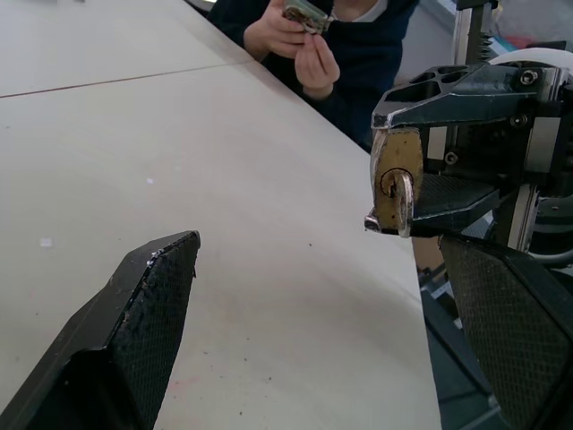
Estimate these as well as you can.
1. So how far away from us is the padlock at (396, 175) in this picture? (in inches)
Around 3.5 in
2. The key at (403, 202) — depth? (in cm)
Around 8.9 cm
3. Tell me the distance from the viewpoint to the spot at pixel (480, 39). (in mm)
Around 125 mm
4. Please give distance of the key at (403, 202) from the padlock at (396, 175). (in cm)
Around 0.7 cm
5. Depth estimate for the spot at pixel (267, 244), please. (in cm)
Around 28.3 cm
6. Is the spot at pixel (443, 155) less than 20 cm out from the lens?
Yes
